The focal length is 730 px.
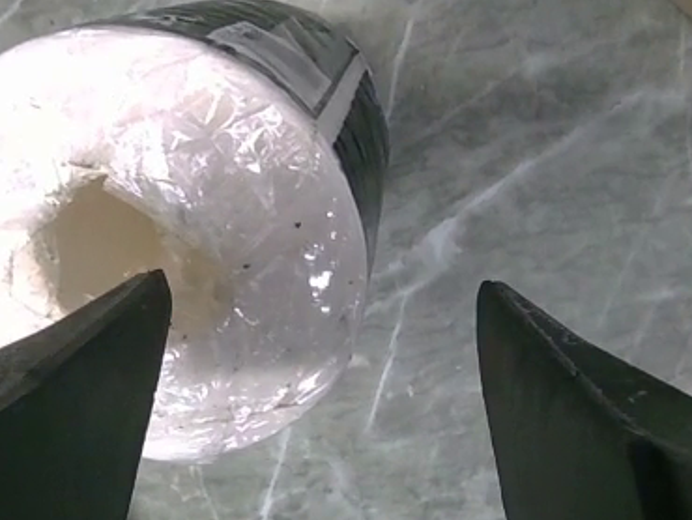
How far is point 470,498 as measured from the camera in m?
0.291

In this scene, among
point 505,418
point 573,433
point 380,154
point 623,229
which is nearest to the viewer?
point 573,433

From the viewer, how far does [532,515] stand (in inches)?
4.29

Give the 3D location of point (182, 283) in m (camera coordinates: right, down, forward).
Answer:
(-0.033, 0.005, 0.151)

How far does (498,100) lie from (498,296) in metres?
0.120

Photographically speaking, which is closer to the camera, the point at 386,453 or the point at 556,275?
the point at 556,275

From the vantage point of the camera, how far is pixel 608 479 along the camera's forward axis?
0.252 feet

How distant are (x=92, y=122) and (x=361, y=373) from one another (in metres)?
0.162

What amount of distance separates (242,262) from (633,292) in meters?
0.161

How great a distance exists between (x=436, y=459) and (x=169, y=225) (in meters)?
0.178

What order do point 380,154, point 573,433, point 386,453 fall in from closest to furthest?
point 573,433, point 380,154, point 386,453

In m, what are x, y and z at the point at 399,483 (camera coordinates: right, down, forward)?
(0.021, 0.087, 0.291)

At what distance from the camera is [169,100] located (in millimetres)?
136

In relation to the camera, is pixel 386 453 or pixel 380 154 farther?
pixel 386 453

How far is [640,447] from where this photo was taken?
70mm

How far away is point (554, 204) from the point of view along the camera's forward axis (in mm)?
246

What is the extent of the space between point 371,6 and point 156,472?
19.9 cm

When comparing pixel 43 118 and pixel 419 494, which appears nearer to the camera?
pixel 43 118

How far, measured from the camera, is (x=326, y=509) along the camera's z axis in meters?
0.299

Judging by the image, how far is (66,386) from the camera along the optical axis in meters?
0.099

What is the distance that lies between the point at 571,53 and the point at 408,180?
66 millimetres

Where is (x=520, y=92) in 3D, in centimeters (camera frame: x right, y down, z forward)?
(5.7, -5.4, 23.3)

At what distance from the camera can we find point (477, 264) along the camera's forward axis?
10.07 inches
